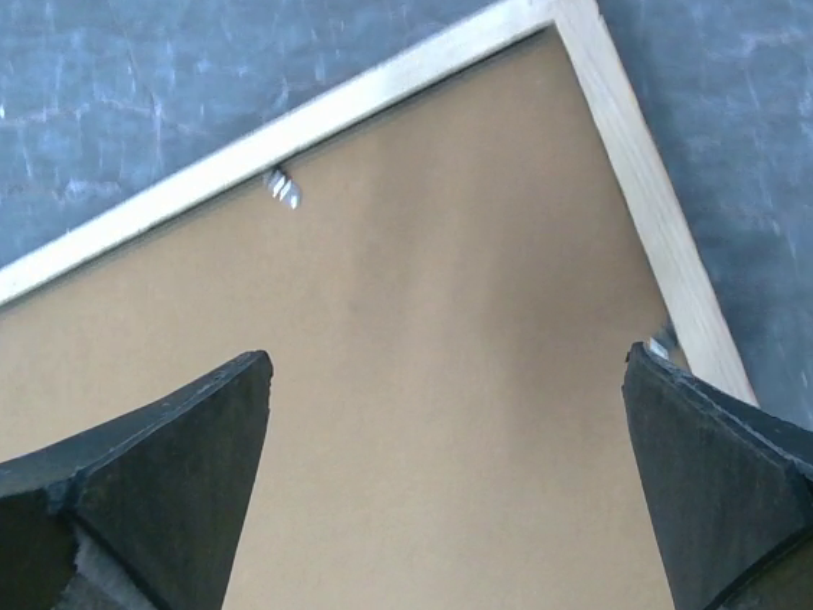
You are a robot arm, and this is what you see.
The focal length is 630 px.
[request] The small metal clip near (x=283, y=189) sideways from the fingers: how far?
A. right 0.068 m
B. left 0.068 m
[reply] B. left 0.068 m
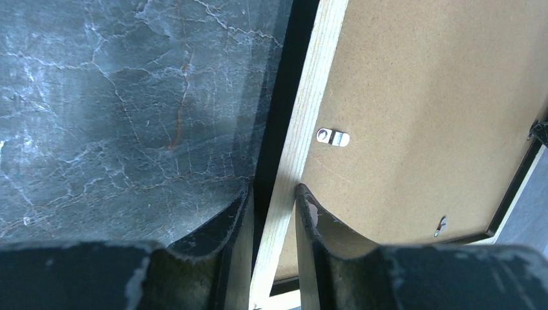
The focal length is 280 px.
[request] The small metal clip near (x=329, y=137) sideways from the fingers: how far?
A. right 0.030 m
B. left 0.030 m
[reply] A. right 0.030 m
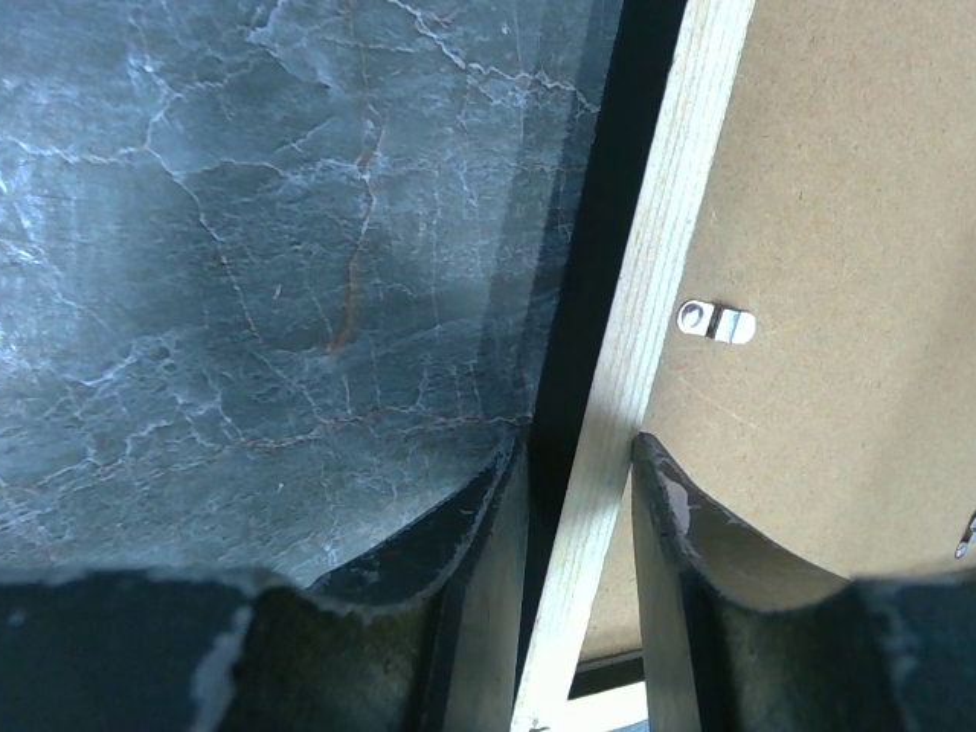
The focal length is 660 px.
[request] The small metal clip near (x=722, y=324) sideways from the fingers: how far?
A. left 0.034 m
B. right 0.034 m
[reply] B. right 0.034 m
